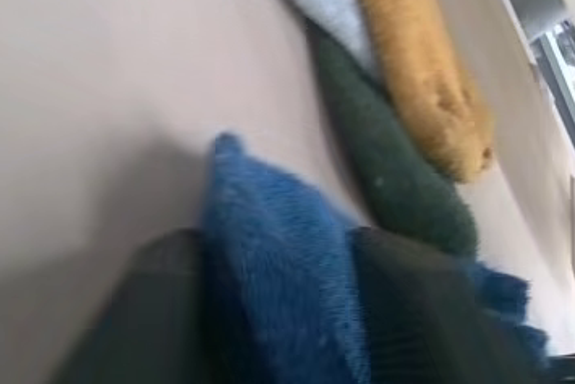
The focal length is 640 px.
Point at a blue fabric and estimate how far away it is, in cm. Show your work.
Pixel: (282, 279)
Endpoints: (224, 375), (364, 350)
Apparent span = √((364 − 224)² + (375 − 350)²) = 142 px
Actual span ≈ 2.0 cm
Depth = focal length × actual span / apparent span = 640 × 2.0 / 142 = 9.0 cm
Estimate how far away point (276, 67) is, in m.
0.163
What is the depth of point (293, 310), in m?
0.084
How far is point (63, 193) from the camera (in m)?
0.093
